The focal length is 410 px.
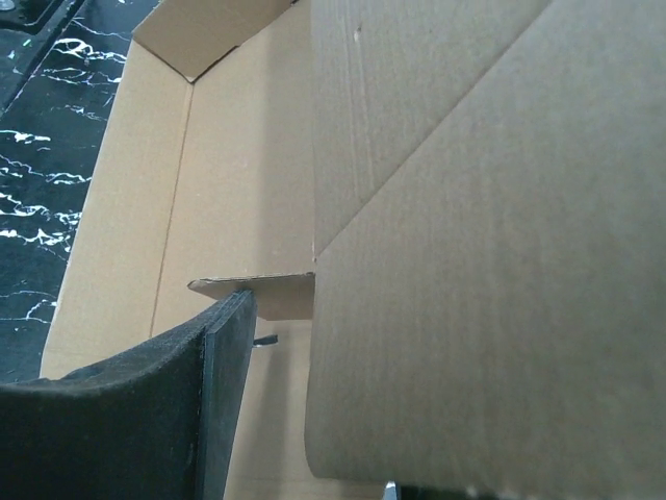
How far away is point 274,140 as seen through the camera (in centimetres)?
25.6

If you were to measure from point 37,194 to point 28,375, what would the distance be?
14.6 cm

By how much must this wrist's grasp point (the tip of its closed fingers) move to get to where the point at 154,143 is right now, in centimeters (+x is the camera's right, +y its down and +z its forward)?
(-13.0, -10.2, 16.3)

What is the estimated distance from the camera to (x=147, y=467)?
0.069 metres

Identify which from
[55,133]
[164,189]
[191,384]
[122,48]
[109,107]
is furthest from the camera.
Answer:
[122,48]

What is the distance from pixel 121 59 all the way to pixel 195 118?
0.550ft

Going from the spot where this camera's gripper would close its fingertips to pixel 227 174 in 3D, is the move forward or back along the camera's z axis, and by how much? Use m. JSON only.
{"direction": "forward", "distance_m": 0.127}

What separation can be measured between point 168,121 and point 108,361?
0.288 m

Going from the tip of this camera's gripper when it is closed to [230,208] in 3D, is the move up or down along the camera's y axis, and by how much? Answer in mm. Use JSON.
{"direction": "up", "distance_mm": 45}

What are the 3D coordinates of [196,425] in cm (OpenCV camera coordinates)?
(-3.2, 3.9, 9.3)

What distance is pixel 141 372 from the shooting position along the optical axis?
0.073 metres

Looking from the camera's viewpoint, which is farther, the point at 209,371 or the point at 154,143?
the point at 154,143

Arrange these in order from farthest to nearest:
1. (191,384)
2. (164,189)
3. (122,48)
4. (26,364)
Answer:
1. (122,48)
2. (164,189)
3. (26,364)
4. (191,384)

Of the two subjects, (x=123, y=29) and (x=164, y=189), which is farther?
(x=123, y=29)

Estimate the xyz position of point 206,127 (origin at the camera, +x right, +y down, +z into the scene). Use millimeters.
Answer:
(-98, -97, 315)

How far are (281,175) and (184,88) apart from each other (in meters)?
0.172

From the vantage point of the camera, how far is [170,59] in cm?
33.3

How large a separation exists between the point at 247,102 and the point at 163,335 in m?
0.231

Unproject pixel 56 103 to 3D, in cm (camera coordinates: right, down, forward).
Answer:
(-25.5, -13.8, 37.2)

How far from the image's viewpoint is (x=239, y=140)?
0.281 meters

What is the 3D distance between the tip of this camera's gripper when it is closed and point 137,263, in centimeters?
17.5

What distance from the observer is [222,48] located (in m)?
0.325

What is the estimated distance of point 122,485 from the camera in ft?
0.215

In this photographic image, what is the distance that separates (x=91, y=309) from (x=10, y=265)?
0.096m

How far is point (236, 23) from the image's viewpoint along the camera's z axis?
1.008 ft

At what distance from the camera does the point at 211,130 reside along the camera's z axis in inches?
12.13
